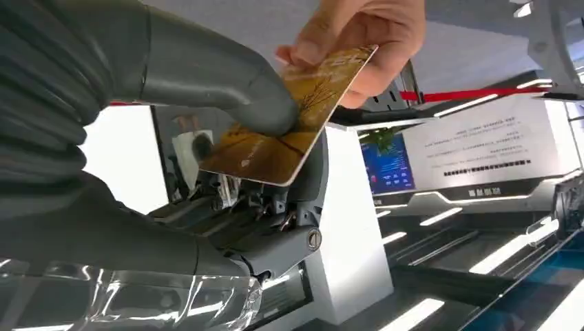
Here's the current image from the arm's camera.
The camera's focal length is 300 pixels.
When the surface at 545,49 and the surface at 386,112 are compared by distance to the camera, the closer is the surface at 386,112.
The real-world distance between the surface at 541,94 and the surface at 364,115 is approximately two hundred forty-five centimetres.
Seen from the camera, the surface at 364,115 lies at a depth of one hundred nine centimetres.
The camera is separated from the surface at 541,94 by two hundred fifty-seven centimetres.
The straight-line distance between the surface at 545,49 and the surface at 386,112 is two hundred sixty centimetres.
